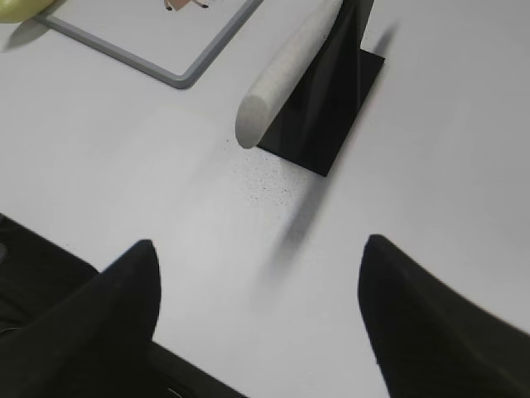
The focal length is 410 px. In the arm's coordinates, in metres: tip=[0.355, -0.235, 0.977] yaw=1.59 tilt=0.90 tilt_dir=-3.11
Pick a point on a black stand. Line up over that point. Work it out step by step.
Black stand: at (326, 125)
Where the gripper would land: (263, 343)
Gap right in the picture ≈ 0.062 m
Gap up in the picture ≈ 0.191 m
Picture right, in the arm's axes = (cos(yaw), sin(yaw)) = (cos(1.59), sin(1.59)) = (-0.019, 1.000)
Picture up, in the arm's axes = (-sin(yaw), cos(yaw)) = (-1.000, -0.019)
Move = gap right · picture right + gap up · picture up = 0.062 · (-0.019, 1.000) + 0.191 · (-1.000, -0.019) = (-0.192, 0.058) m
New position = tip + move = (0.355, -0.235) + (-0.192, 0.058) = (0.163, -0.177) m
Distance to move = √((-0.192)² + 0.058²) = 0.201 m
Lined up before moving (within 0.02 m)? 0.201 ≥ 0.02, so no
